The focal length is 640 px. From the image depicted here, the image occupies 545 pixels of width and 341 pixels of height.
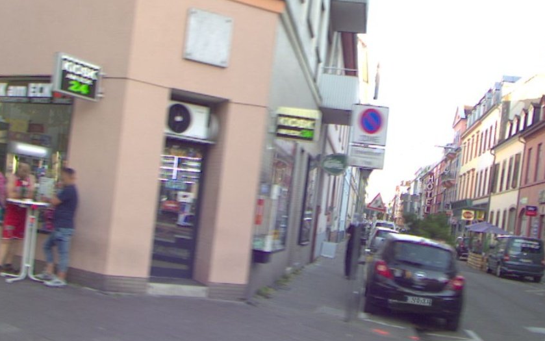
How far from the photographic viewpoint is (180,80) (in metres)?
9.34

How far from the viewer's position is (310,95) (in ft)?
49.7

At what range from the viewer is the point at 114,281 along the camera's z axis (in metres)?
8.91

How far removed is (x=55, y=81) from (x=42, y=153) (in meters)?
7.86

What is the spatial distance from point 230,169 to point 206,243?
120cm

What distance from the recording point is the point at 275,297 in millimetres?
10873

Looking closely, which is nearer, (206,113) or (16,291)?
(16,291)

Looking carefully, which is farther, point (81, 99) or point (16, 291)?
point (81, 99)

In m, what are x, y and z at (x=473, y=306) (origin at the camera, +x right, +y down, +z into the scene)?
(4.83, 3.14, 15.14)

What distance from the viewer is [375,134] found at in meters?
9.75

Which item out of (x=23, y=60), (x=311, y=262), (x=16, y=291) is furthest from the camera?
(x=311, y=262)

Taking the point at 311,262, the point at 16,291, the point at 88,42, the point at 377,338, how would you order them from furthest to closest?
1. the point at 311,262
2. the point at 88,42
3. the point at 377,338
4. the point at 16,291

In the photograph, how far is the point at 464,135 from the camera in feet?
238

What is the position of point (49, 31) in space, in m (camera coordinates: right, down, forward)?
(-3.40, -2.02, 10.02)

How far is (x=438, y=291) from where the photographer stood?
1068cm

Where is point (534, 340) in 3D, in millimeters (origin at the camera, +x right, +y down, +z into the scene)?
(4575, 2844, 10931)

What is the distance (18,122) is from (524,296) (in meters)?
15.1

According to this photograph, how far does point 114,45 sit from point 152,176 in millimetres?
1852

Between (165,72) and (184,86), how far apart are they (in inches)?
12.8

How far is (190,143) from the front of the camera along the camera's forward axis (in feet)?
33.4

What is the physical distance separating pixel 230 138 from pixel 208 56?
118 centimetres

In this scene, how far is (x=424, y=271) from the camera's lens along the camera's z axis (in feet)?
34.9
